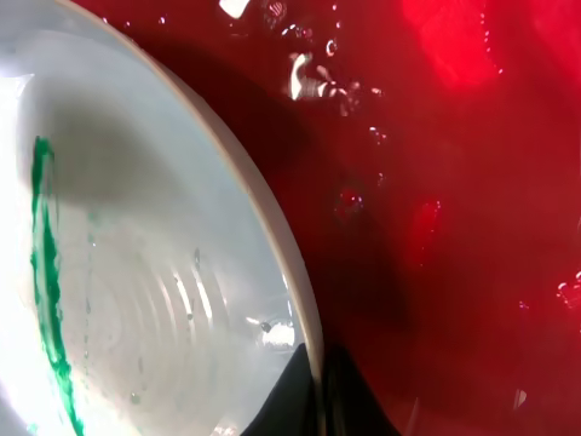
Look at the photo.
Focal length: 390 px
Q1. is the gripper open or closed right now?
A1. it looks closed on the rim of the dish.

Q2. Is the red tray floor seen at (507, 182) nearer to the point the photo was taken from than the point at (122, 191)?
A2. yep

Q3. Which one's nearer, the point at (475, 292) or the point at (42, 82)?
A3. point at (475, 292)

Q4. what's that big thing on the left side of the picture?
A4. a white dish, like a bowl or plate

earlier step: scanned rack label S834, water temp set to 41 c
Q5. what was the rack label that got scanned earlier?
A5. S834

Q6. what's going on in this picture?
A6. a close-up of a wet white dish with a green streak on it, against a shiny wet red surface, with dark gripper tips at the dish's rim.

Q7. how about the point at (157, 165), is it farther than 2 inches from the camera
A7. yep

